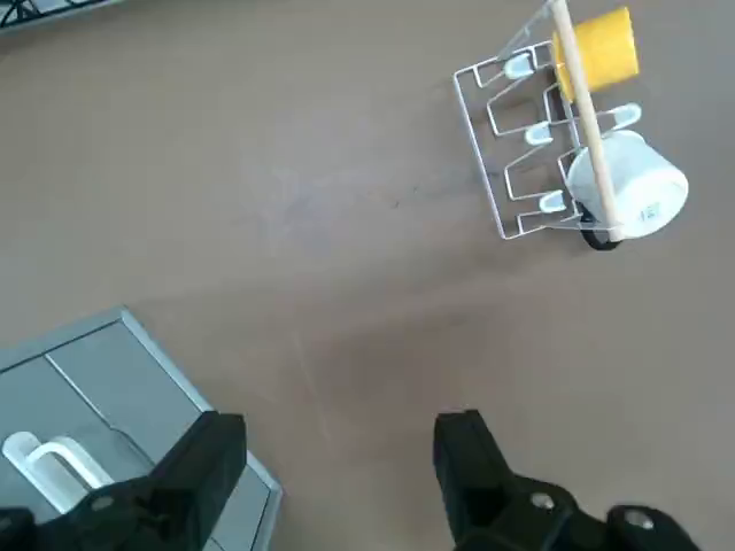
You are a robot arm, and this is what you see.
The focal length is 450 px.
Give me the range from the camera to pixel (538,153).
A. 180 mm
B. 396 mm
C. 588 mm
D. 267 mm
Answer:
C
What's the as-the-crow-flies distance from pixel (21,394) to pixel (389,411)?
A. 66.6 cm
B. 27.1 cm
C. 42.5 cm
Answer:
C
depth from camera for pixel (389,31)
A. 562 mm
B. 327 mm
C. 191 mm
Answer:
A
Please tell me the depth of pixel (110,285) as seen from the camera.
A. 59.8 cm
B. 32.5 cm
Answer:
A
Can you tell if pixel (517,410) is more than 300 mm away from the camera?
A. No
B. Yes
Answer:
B
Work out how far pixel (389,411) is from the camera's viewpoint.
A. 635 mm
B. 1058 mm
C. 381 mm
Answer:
A
